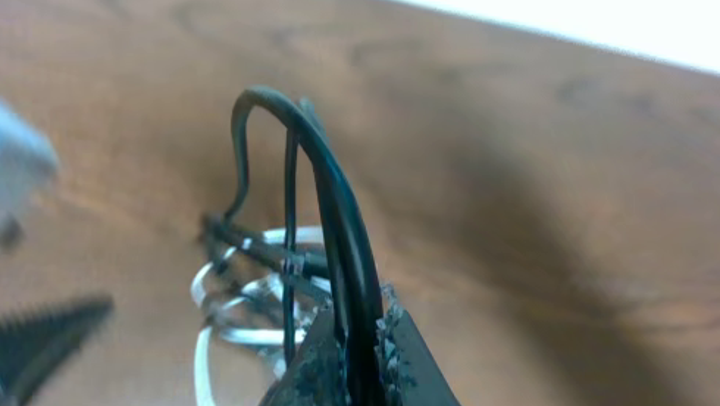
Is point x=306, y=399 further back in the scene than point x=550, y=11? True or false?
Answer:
false
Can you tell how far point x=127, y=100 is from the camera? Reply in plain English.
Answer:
Roughly 48.4 cm from the viewpoint.
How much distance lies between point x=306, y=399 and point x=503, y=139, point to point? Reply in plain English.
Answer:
roughly 48.6 cm
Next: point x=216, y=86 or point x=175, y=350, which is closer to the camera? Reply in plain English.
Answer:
Point x=175, y=350 is the nearer one.
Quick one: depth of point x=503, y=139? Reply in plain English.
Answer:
Looks like 51.2 cm.
